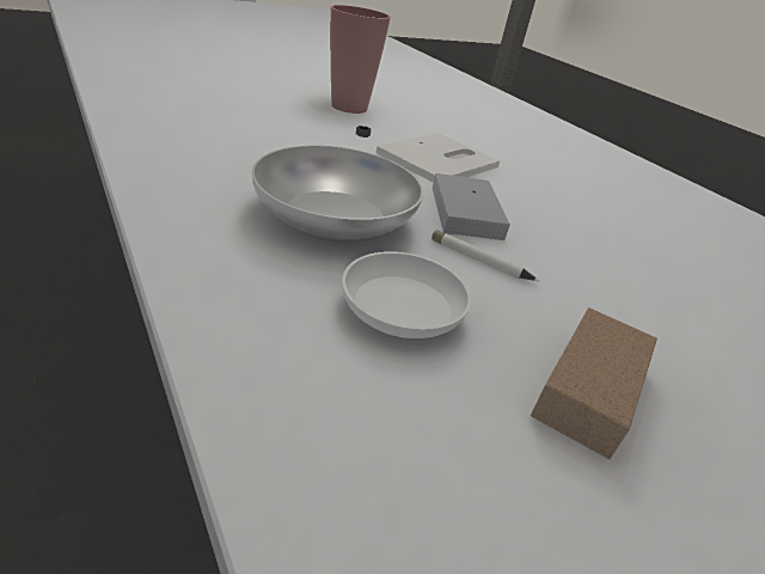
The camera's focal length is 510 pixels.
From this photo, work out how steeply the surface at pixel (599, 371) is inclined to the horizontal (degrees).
0 deg
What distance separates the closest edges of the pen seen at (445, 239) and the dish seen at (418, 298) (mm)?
57 millimetres
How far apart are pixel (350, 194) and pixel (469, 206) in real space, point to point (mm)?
109 millimetres
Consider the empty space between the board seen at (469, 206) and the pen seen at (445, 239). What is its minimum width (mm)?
13 millimetres
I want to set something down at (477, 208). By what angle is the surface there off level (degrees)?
0 deg
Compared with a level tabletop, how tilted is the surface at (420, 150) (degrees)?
0 deg
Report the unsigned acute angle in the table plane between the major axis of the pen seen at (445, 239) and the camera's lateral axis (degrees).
33 deg
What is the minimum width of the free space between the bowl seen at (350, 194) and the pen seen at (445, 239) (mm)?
24 millimetres
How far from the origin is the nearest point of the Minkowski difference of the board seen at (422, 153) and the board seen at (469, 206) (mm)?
9 millimetres
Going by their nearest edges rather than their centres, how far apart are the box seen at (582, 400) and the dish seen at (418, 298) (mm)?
61 millimetres
